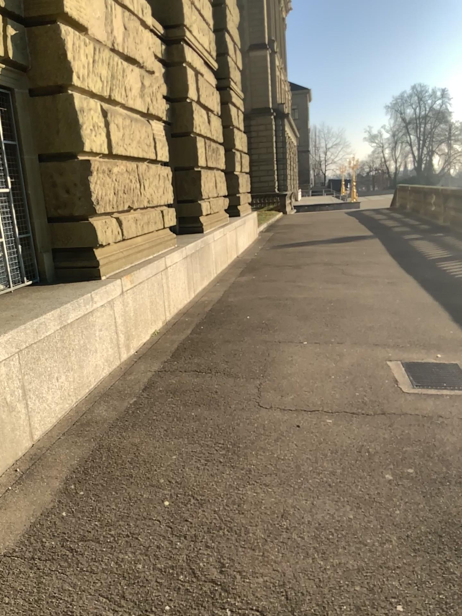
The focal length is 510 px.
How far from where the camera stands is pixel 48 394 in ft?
10.4

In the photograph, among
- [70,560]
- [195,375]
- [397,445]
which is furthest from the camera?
[195,375]

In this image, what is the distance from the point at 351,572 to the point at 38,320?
2.25 meters

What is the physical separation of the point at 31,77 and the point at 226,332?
108 inches

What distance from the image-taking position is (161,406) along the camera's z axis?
11.4 feet

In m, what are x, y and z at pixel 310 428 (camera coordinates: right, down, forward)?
(0.49, 0.78, 3.10)

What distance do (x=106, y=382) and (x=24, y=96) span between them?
2363 mm

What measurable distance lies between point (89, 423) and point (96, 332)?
780mm

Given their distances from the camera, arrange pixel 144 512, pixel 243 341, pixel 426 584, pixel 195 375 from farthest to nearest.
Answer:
pixel 243 341, pixel 195 375, pixel 144 512, pixel 426 584

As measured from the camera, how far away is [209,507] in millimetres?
2373

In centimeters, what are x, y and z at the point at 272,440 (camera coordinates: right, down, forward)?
(25, 81, 297)

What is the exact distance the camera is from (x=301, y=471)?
265cm

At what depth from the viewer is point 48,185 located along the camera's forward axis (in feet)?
13.9

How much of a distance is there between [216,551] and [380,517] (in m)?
0.76

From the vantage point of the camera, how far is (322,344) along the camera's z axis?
4.57 metres

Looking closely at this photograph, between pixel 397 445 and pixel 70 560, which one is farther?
pixel 397 445

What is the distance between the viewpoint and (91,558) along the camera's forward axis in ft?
6.82

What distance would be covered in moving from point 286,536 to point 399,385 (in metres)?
1.82

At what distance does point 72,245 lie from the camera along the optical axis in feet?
14.4

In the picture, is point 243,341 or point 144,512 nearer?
point 144,512

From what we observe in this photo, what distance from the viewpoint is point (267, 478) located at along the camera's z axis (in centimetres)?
259

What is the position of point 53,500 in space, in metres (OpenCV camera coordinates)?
(-0.86, 0.97, 2.47)

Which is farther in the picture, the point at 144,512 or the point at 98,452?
the point at 98,452
